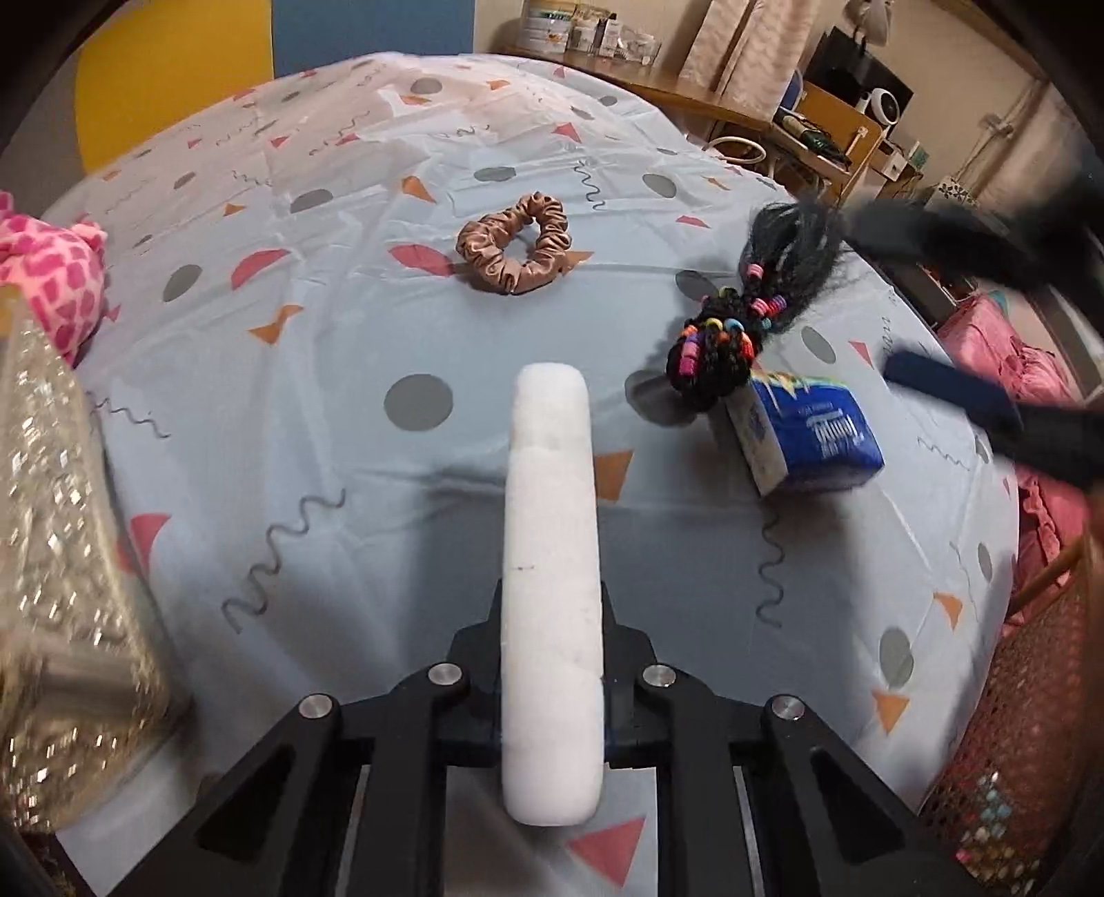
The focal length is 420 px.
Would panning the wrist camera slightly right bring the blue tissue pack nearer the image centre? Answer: yes
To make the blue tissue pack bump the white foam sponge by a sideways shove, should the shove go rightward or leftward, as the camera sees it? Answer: leftward
